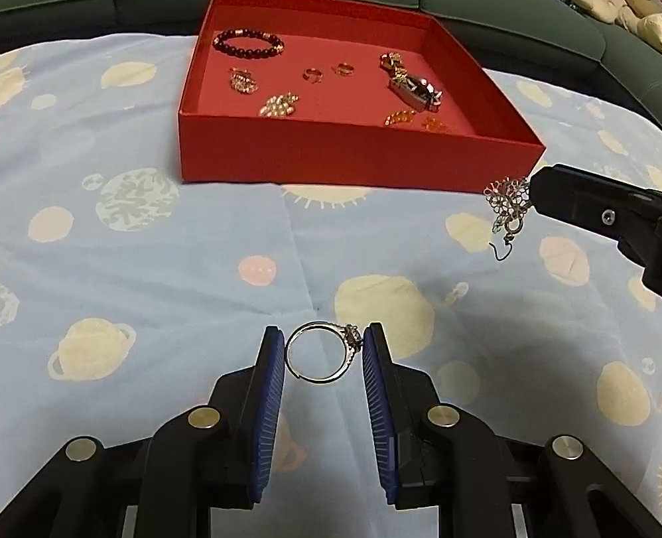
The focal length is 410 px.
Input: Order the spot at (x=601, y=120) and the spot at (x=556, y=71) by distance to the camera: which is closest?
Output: spot at (x=601, y=120)
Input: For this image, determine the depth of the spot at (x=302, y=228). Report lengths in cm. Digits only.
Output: 23.2
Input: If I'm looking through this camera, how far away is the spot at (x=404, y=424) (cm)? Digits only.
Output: 8.0
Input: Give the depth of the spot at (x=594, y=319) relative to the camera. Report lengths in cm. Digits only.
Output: 23.4
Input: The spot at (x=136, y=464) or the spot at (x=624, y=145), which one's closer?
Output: spot at (x=136, y=464)
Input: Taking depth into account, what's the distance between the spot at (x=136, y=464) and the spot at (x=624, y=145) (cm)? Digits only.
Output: 58.4
